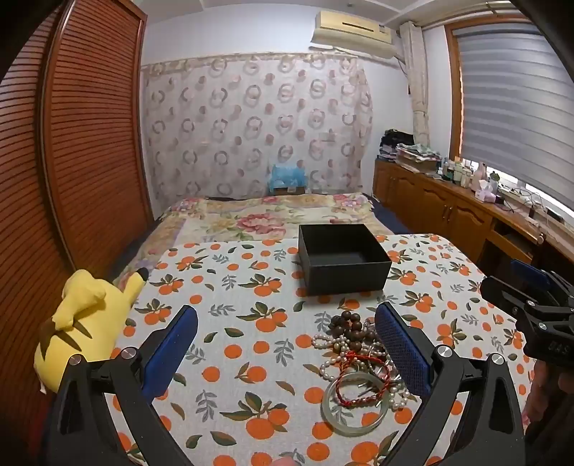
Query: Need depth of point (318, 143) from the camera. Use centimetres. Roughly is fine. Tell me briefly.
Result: Point (318, 143) sits about 204 centimetres away.
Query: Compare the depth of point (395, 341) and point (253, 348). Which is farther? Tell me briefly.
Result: point (253, 348)
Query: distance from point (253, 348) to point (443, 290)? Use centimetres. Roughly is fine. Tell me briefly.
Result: Approximately 33 centimetres.
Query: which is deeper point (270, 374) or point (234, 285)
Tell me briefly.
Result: Point (234, 285), I'd say.
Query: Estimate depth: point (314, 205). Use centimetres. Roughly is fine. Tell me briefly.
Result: 145 centimetres.
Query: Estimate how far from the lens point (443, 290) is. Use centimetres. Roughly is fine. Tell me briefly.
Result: Point (443, 290) sits about 32 centimetres away.
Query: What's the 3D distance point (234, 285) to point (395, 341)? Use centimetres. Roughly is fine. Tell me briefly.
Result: About 29 centimetres.
